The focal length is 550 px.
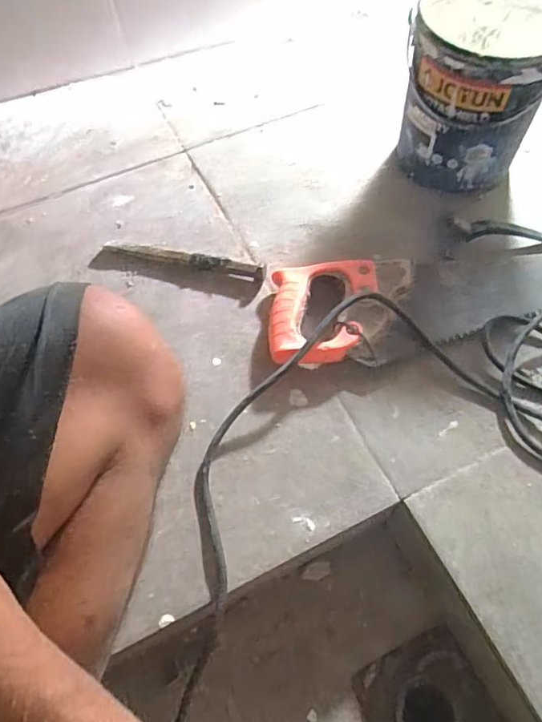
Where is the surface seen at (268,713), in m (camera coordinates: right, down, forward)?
(-0.002, 0.309, 0.479)

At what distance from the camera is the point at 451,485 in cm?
48.0

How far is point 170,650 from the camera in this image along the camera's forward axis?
49.7cm

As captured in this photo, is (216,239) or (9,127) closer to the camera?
(216,239)

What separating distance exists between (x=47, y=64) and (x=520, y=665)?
3.933 feet

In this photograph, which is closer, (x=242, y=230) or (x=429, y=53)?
(x=429, y=53)

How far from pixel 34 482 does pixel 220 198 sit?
0.439 metres

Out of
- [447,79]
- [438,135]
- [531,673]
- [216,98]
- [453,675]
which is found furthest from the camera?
[216,98]

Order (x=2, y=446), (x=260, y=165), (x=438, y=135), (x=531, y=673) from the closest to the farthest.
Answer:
(x=2, y=446) < (x=531, y=673) < (x=438, y=135) < (x=260, y=165)

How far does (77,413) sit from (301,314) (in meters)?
0.269

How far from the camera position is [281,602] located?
51.9 centimetres

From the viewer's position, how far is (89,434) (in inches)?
13.45

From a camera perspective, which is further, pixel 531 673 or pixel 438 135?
pixel 438 135

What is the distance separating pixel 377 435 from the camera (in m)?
0.501

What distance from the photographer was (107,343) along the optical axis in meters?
0.357

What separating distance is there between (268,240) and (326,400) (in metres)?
0.209

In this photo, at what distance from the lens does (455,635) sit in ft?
1.658

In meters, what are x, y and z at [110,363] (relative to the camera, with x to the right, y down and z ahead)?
(-0.104, 0.002, 0.355)

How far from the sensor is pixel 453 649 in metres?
0.502

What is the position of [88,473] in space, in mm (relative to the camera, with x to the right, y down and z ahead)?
(-114, 71, 343)

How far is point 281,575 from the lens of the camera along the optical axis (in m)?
0.531

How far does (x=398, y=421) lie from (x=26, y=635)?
345mm

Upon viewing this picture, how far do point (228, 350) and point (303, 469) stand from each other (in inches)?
5.63
